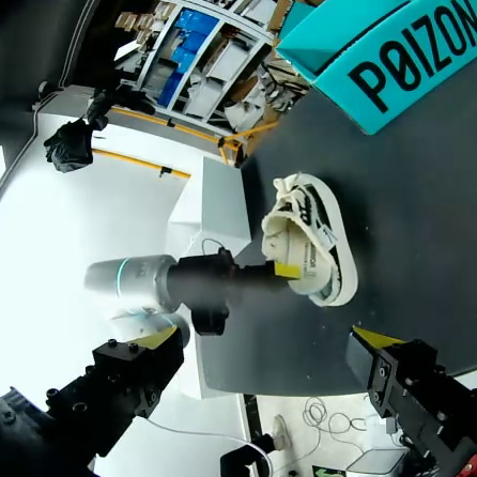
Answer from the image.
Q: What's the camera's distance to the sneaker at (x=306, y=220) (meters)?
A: Roughly 0.318 meters from the viewpoint.
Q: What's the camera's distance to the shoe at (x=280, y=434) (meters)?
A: Roughly 1.287 meters from the viewpoint.
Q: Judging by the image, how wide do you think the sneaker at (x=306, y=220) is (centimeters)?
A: Looks like 12.7 centimeters.
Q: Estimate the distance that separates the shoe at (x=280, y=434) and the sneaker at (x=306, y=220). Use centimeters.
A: Somewhere around 171.2 centimeters.
